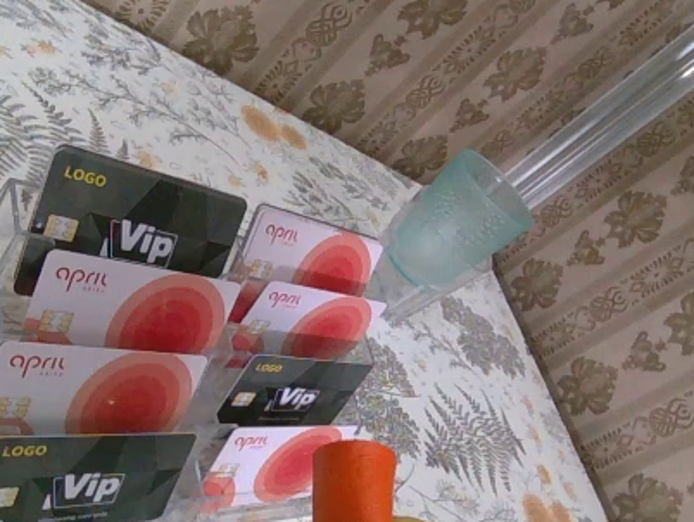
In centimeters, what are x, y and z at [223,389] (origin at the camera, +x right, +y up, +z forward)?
(-5.6, -5.8, 30.0)

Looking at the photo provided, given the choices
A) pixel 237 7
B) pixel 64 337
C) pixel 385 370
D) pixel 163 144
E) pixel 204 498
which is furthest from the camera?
pixel 237 7

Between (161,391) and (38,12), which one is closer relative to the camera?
(161,391)

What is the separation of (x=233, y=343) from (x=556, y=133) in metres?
0.613

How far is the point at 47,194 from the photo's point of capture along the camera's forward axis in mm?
233

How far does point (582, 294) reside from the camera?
0.777 meters

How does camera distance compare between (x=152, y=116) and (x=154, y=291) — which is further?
(x=152, y=116)

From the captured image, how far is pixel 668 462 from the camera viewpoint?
26.01 inches

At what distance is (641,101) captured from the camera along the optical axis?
30.21 inches

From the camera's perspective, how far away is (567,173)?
0.820m

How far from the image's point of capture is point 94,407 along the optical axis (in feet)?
0.835

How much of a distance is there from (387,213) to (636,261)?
0.290 metres

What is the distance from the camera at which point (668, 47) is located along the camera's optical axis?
74.8cm

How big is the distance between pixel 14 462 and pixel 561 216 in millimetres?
714

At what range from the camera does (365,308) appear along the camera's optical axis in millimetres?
353

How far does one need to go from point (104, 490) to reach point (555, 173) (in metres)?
0.691

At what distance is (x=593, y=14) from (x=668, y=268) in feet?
0.894

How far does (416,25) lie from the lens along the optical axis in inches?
25.21

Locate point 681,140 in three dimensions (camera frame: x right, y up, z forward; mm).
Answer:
(366, 130, 746)

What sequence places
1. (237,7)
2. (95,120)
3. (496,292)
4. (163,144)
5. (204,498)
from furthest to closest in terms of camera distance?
(496,292) → (237,7) → (163,144) → (95,120) → (204,498)

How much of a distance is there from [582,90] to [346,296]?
549 mm

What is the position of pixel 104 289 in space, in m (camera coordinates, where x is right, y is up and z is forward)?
(-0.090, -0.011, 0.248)

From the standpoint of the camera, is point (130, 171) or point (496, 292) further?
point (496, 292)
